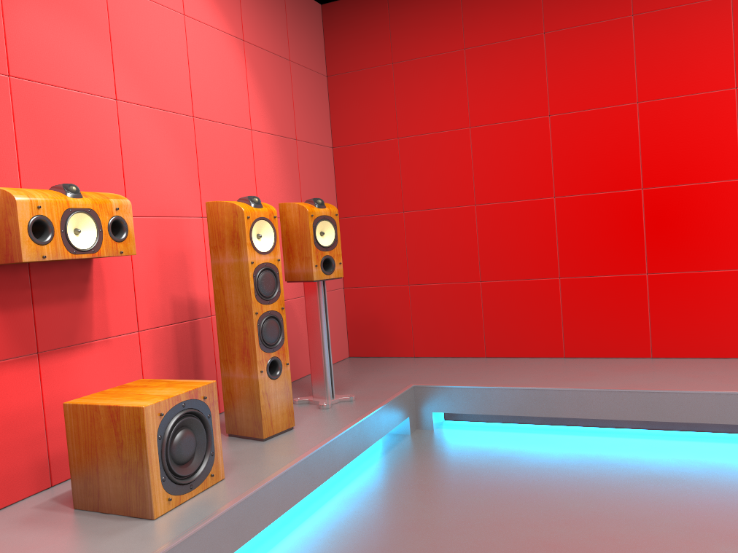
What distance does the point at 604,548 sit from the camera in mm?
2122

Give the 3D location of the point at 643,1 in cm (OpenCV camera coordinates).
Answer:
(157, -158, 369)

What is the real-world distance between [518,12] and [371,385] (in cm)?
244

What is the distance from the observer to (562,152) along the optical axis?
394 cm

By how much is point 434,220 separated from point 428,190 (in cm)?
20

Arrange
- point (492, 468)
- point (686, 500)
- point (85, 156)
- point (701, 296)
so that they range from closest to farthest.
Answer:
point (686, 500) < point (85, 156) < point (492, 468) < point (701, 296)

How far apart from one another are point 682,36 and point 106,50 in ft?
9.94

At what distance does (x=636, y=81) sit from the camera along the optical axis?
3.75m

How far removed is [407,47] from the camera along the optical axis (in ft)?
14.1

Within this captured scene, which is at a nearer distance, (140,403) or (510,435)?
(140,403)

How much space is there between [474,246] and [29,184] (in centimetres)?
267

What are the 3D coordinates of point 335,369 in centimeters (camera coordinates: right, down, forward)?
(-22, 61, 423)

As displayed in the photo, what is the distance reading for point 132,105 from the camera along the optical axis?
2844 mm

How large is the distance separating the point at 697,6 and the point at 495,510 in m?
2.96

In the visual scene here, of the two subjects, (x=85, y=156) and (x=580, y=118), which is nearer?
(x=85, y=156)

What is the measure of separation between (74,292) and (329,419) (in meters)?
1.25

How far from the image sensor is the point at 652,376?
3.38 metres

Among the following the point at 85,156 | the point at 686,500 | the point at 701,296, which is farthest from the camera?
the point at 701,296

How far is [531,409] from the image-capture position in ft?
11.0

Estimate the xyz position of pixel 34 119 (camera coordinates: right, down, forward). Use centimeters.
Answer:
(-124, -58, 239)

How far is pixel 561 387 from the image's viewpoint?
10.7ft

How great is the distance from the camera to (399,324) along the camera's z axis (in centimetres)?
447

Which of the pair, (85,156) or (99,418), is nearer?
(99,418)
